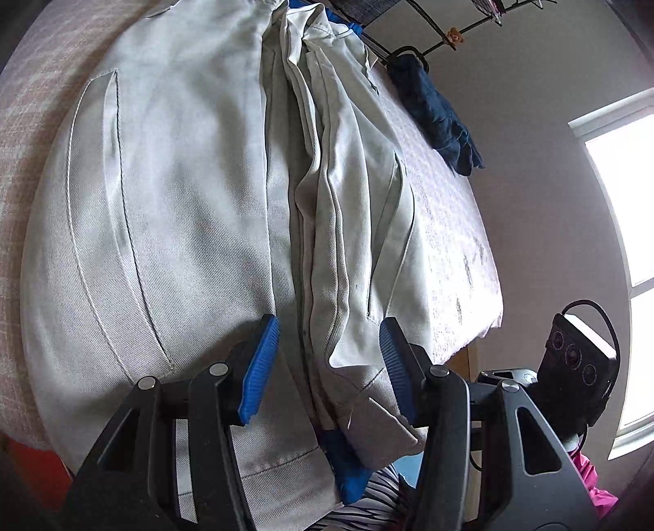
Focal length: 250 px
**Question:** what depth is the surface at <206, 259> at
Round it. Say it as you would aloud.
**Answer:** Ten centimetres

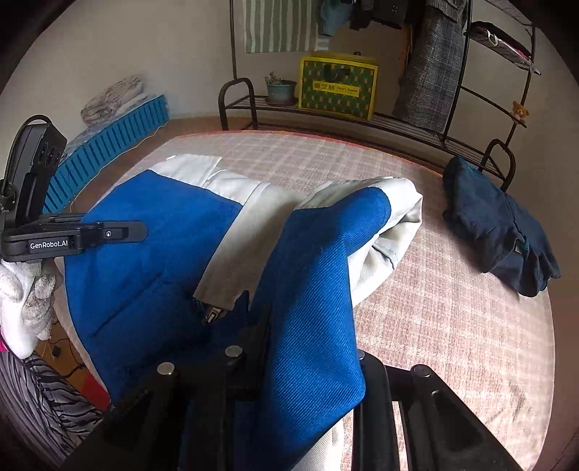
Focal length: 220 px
**Question:** what depth is the surface at <442, 364> at
Round it. Say it as you would aloud.
**Answer:** Twenty centimetres

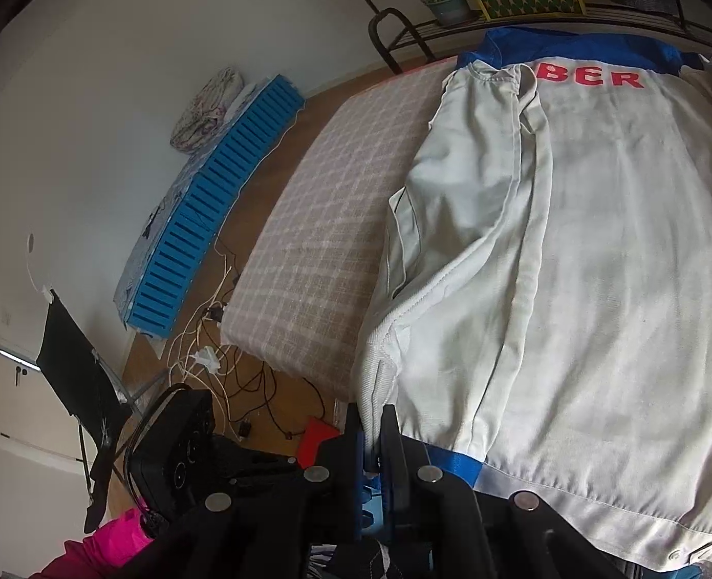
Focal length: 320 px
**Question:** what depth is the surface at <321, 113> at
Round it. Say it as you would aloud.
**Answer:** One hundred fifty centimetres

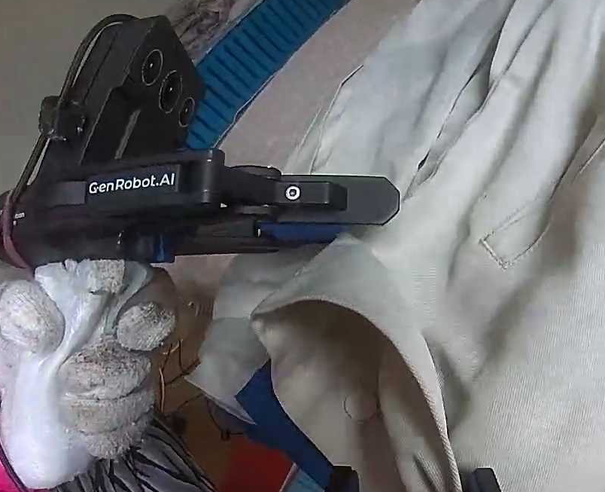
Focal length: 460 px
**Question:** what depth is the surface at <27, 389> at
Round it. Say it as you would aloud.
**Answer:** Nineteen centimetres

